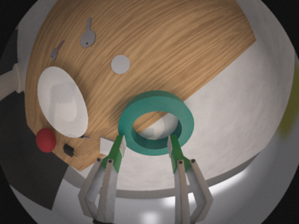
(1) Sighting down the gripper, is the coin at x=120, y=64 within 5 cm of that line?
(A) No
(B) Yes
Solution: A
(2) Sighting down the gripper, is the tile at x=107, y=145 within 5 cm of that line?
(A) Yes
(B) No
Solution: B
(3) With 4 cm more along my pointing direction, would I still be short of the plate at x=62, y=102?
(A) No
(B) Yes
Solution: A
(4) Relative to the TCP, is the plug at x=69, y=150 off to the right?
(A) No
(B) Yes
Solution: A
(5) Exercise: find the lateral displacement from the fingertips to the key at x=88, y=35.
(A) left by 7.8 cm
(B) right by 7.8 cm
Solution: A
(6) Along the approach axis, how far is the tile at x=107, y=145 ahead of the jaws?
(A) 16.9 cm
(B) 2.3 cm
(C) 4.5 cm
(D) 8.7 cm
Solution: B
